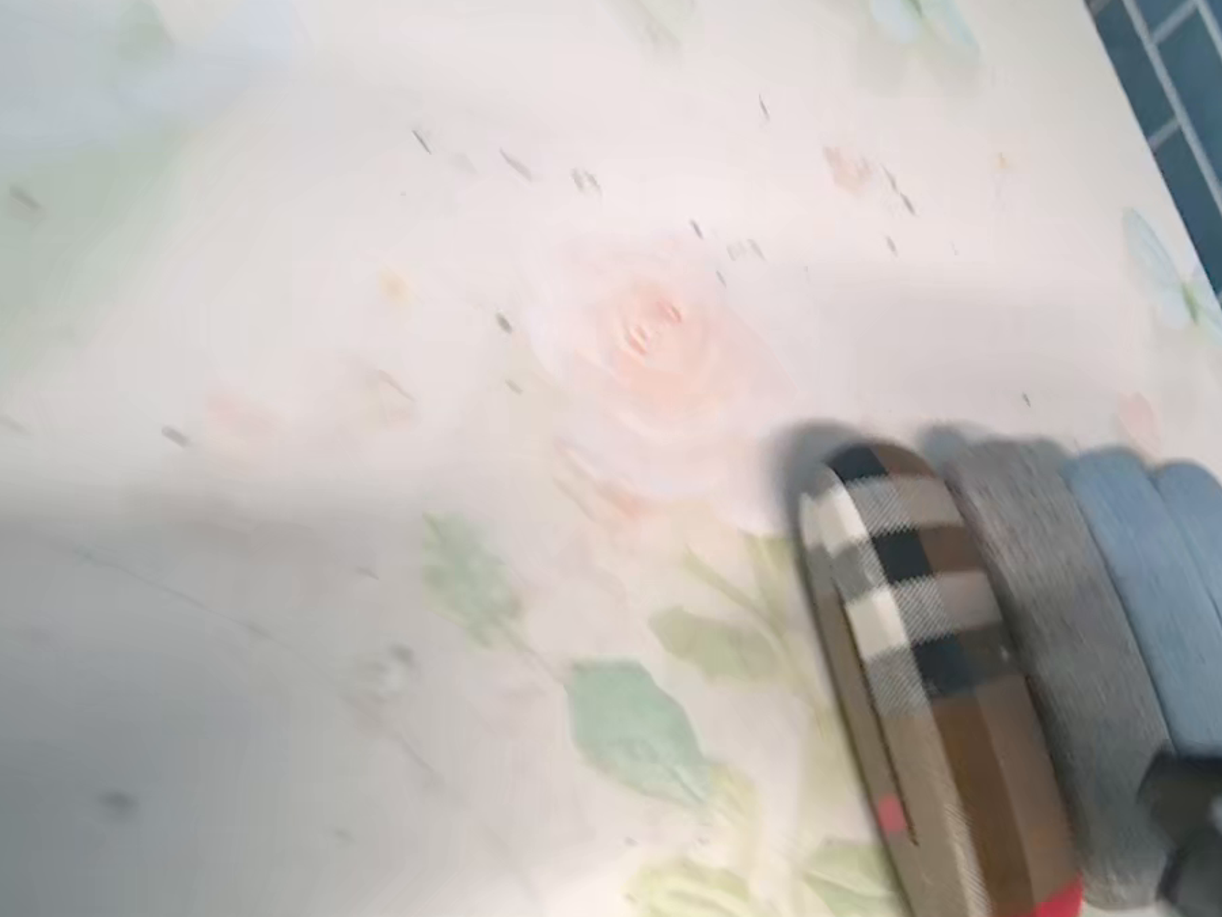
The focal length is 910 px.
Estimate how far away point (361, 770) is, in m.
0.21
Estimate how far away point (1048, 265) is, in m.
0.48
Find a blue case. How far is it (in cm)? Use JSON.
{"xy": [1186, 597], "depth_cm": 36.2}
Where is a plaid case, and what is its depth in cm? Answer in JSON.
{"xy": [932, 696], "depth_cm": 26.7}
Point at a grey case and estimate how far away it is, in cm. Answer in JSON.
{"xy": [1046, 625], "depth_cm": 31.0}
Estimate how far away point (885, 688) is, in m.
0.27
